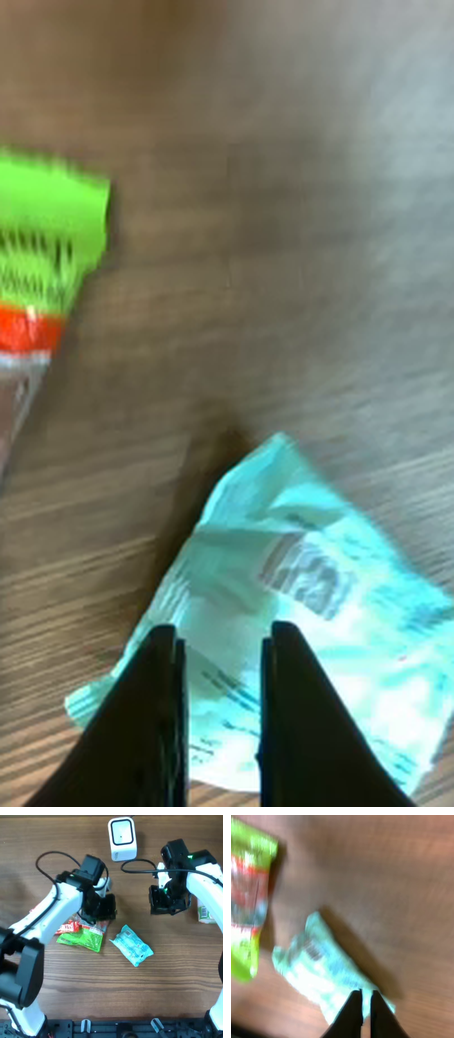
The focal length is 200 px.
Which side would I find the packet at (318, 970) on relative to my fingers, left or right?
Confirmed: left.
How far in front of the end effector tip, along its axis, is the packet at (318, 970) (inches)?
Approx. 3.6 inches.
